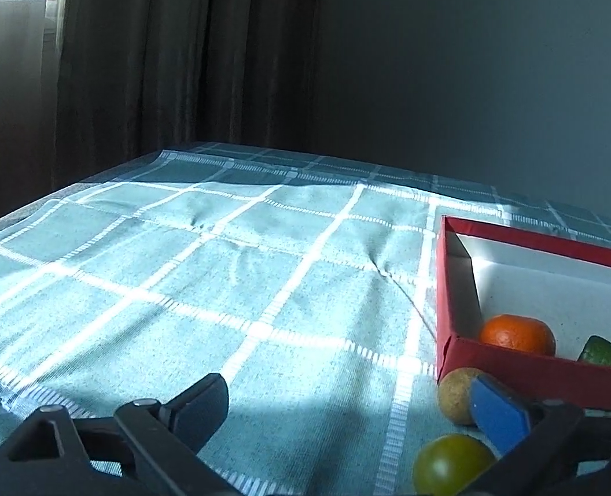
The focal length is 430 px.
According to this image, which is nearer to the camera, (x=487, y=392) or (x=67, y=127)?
(x=487, y=392)

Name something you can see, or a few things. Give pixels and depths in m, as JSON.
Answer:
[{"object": "teal checked cloth", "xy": [189, 278], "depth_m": 0.296}, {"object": "brown fruit", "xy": [456, 392], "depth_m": 0.181}]

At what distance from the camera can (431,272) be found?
33.2 cm

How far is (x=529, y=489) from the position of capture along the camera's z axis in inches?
2.31

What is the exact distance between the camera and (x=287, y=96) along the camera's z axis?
1.287m

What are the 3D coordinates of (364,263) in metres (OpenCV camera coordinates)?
(0.046, 0.012, 0.335)

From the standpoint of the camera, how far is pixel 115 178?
502 mm

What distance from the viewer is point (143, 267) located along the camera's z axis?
0.993 feet

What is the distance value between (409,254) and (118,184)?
1.129ft

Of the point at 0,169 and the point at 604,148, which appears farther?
the point at 604,148

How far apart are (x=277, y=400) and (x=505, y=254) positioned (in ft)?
0.839

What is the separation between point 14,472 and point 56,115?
77.5cm

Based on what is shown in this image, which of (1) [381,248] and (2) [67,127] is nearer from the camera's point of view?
(1) [381,248]

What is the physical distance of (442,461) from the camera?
138 millimetres

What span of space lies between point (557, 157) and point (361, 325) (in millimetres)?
1039

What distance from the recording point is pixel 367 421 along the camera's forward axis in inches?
7.41

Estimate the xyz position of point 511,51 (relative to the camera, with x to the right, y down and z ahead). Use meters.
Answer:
(0.545, -0.552, 0.995)

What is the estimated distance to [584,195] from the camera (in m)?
1.004
